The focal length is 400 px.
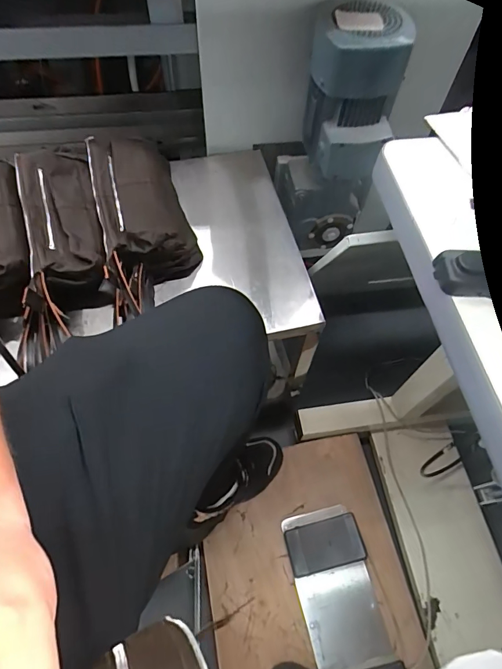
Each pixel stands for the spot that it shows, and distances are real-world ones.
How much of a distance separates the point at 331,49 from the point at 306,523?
2.829ft

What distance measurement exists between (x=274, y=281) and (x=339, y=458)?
1.512ft

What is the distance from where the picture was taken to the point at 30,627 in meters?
0.156

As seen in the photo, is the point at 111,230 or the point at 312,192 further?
the point at 312,192

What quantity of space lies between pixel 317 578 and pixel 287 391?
0.387 metres

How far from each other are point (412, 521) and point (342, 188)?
731mm

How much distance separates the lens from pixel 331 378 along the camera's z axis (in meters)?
1.142

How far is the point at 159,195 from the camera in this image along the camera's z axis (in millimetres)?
663

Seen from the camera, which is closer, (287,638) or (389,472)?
(287,638)

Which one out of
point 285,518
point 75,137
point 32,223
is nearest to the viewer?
point 32,223

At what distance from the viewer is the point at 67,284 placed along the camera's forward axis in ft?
2.036

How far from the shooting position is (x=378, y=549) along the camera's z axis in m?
0.828

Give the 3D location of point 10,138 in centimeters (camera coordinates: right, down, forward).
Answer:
(-74.6, -60.8, 124.8)

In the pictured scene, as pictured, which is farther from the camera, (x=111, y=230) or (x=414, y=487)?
(x=414, y=487)

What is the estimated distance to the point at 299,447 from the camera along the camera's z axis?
0.933 meters

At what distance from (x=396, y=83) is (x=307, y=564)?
0.872 meters

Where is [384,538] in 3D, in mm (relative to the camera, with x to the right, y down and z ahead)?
(279, 426, 839)

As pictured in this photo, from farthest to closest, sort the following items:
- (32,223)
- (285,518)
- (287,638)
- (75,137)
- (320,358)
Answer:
(75,137) > (320,358) > (285,518) > (287,638) > (32,223)

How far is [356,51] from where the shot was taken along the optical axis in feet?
1.836

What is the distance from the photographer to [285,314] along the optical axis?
2.234 feet

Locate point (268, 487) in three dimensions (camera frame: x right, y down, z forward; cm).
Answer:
(4.0, 33.9, 89.0)

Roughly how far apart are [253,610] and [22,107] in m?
1.449

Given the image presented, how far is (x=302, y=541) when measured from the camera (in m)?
0.819
